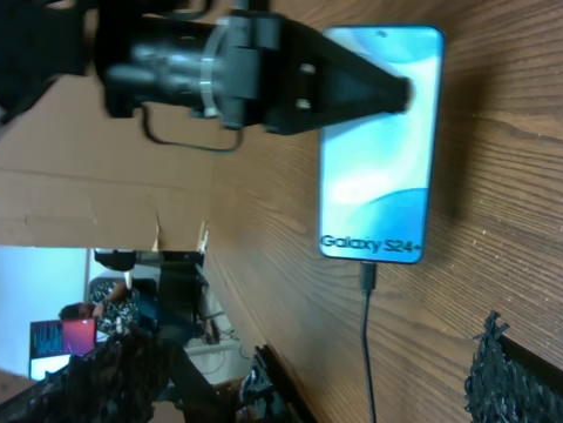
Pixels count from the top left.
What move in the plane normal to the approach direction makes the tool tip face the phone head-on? It needs 3.6cm right and 0.5cm up.
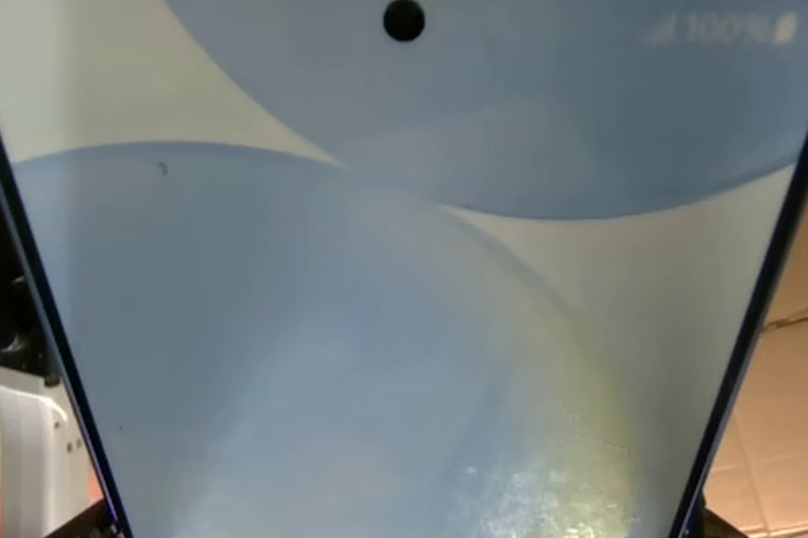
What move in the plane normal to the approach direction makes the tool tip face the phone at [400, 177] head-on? It needs 0.0cm left and 5.6cm up.
